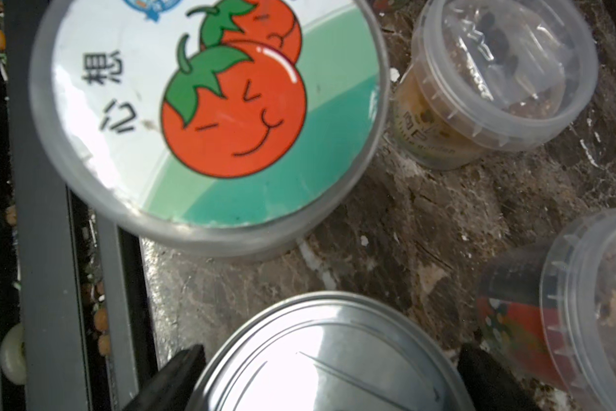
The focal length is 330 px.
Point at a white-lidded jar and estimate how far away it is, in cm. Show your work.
Location: (496, 86)
Edges: (412, 47), (587, 102)
Apparent size = √((587 - 412)² + (102 - 47)²) = 183 px
Actual size ≈ 6.6 cm
Depth = focal length × actual size / apparent size = 330 × 6.6 / 183 = 11.9 cm
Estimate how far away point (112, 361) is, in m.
0.135
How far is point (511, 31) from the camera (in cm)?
13.1
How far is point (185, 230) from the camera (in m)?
0.067
